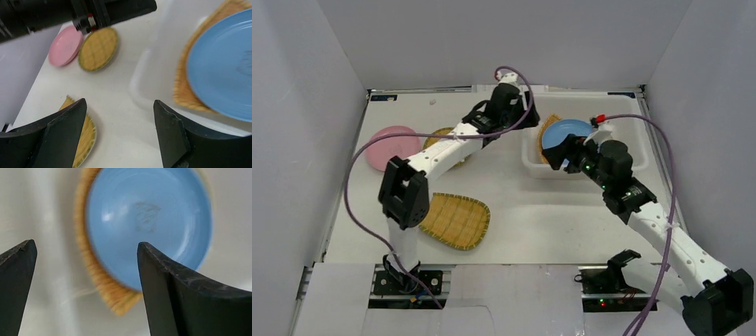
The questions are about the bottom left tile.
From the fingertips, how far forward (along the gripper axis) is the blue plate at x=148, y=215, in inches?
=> 4.6 inches.
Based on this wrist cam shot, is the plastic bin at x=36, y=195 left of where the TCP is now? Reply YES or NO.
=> YES.
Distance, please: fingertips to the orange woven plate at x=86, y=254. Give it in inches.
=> 4.6 inches.
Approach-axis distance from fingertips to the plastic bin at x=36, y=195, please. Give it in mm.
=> 77 millimeters.
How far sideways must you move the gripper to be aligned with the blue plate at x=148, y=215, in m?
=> 0.077 meters right.
